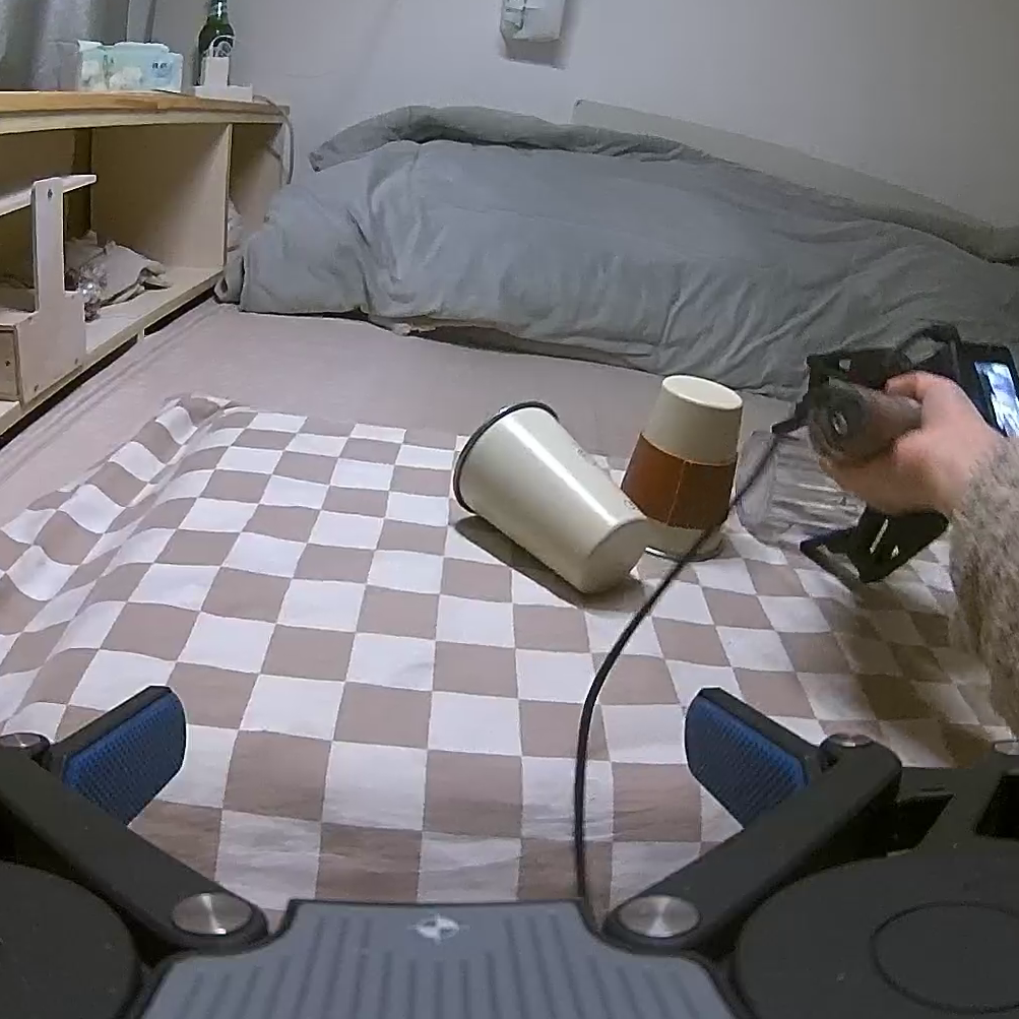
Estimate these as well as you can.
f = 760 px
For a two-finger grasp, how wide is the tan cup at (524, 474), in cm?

About 6.5 cm

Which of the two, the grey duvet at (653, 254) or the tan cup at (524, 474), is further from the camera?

The grey duvet

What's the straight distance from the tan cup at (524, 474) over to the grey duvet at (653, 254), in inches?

About 32.8 in

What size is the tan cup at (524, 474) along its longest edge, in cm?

About 12.2 cm

